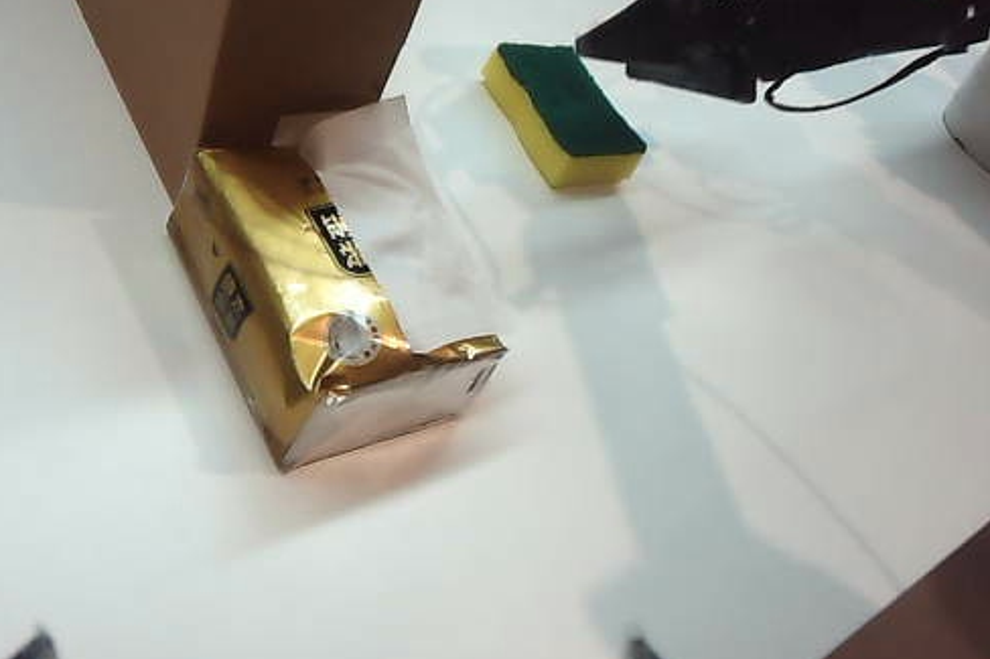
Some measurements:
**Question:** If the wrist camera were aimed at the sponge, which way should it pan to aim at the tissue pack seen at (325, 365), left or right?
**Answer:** left

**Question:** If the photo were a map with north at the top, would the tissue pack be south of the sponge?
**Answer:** yes

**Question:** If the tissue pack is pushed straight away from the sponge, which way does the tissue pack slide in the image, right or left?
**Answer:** left

